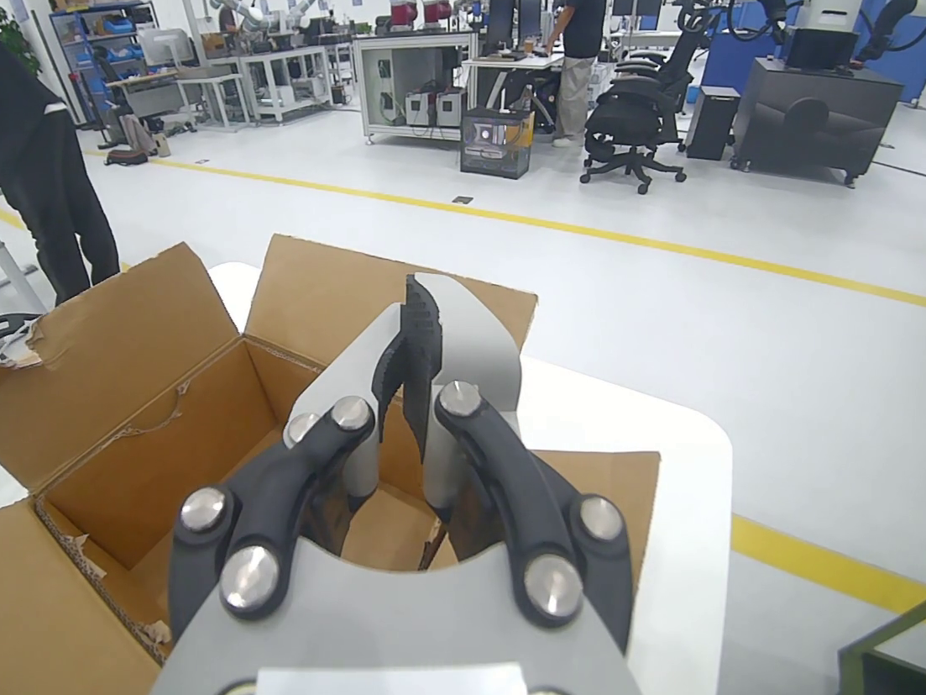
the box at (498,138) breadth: 0.5 metres.
